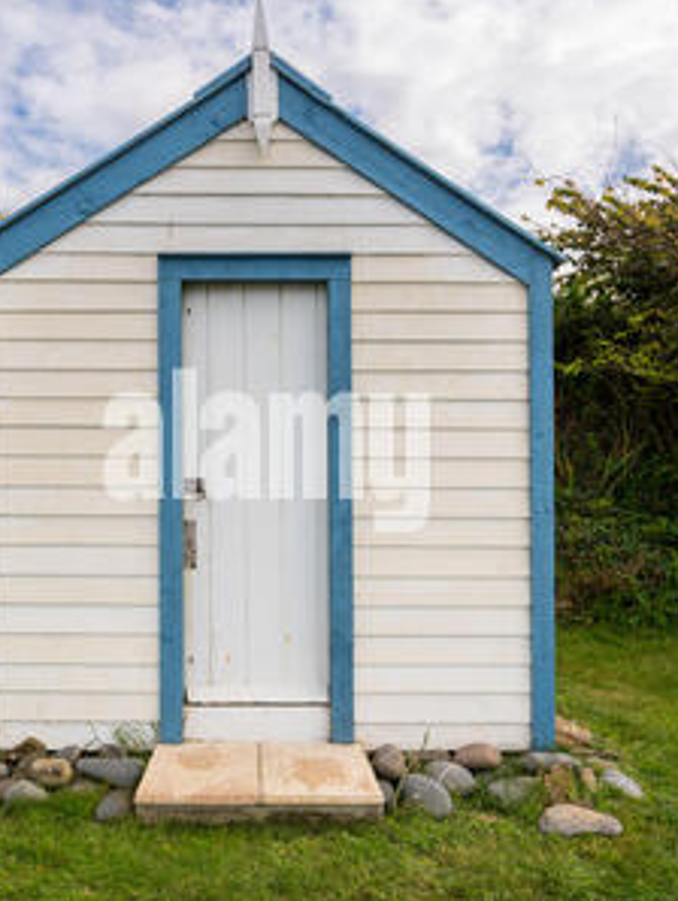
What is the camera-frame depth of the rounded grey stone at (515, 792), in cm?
290.0
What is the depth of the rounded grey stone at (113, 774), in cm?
301.0
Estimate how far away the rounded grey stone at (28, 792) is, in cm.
285.4
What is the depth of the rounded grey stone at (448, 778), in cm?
300.3
